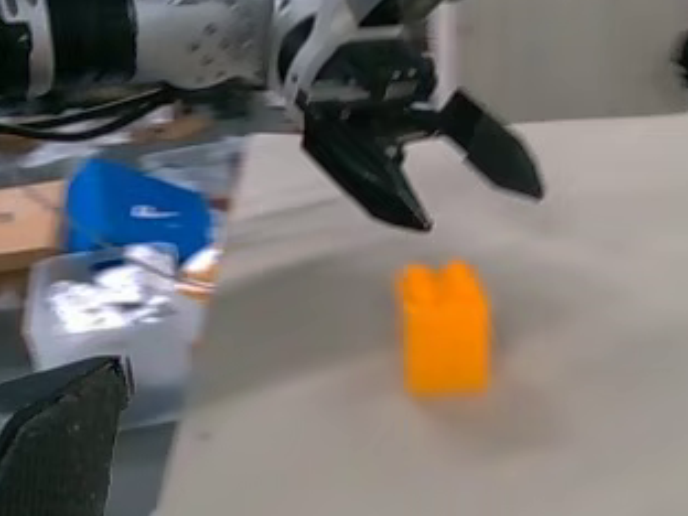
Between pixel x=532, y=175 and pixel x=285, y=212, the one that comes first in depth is pixel x=532, y=175.
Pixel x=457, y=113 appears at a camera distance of 423 millimeters.
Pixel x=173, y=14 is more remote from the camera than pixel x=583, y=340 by 58 millimeters.
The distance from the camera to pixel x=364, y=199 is 390 millimeters.
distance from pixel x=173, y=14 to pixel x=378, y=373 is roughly 197 millimeters
